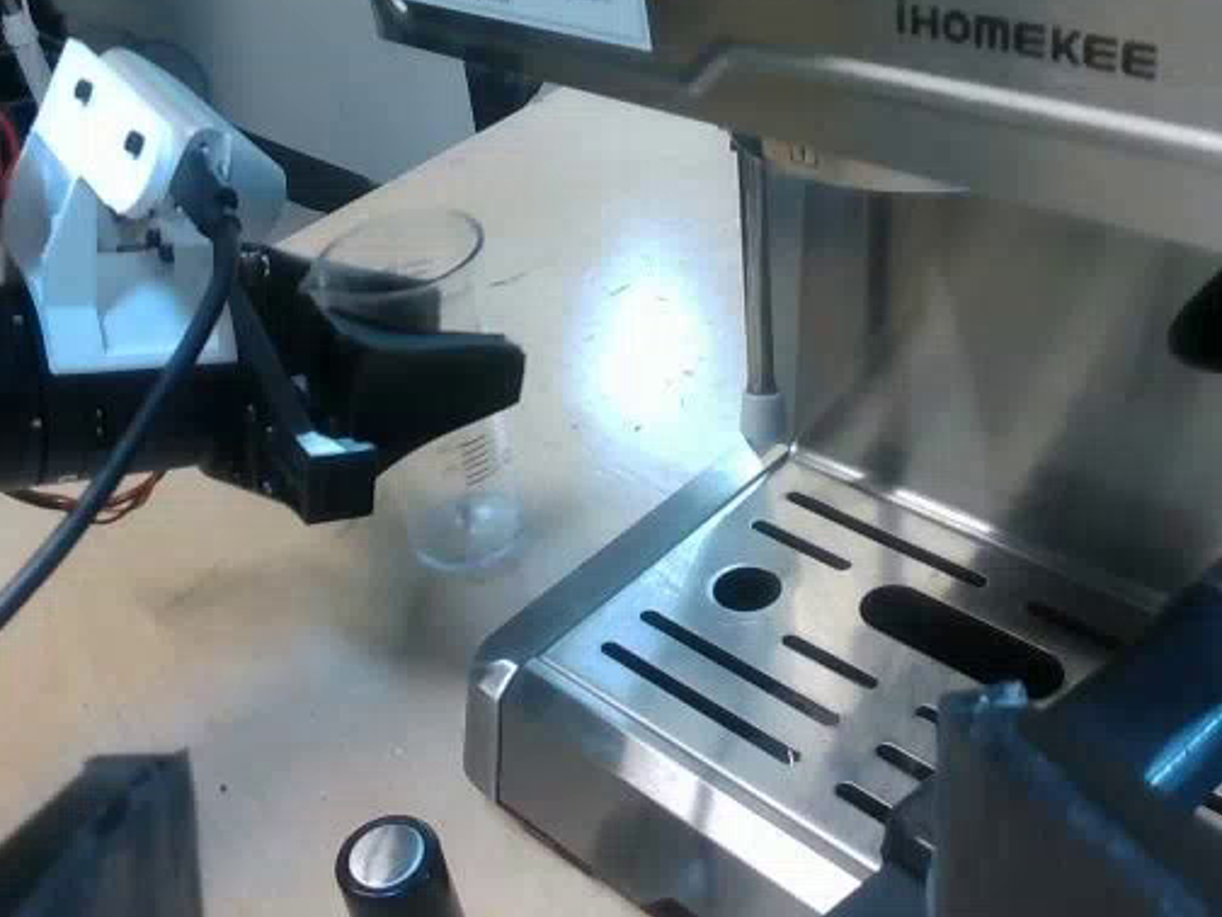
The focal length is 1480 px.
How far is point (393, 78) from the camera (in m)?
2.012
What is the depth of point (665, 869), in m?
0.373
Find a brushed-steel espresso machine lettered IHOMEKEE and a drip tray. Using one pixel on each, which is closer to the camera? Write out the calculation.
Brushed-steel espresso machine lettered IHOMEKEE: at (1004, 105), depth ≈ 20.7 cm
Drip tray: at (714, 738), depth ≈ 36.9 cm
Comparison: 20.7 < 36.9
Closer to the camera: brushed-steel espresso machine lettered IHOMEKEE
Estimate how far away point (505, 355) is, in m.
0.444
